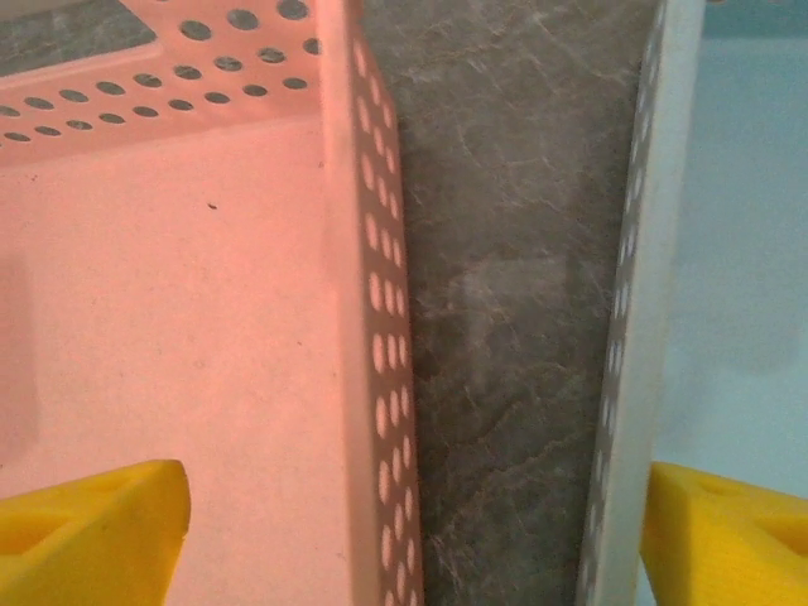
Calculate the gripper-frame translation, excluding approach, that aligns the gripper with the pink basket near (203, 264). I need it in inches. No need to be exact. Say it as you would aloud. three inches to the left, zero inches up
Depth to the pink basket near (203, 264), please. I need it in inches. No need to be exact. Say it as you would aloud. seven inches
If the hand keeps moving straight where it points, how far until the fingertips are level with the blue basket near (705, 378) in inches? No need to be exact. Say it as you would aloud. two inches
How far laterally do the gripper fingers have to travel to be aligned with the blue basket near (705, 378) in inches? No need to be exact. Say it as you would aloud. three inches to the right
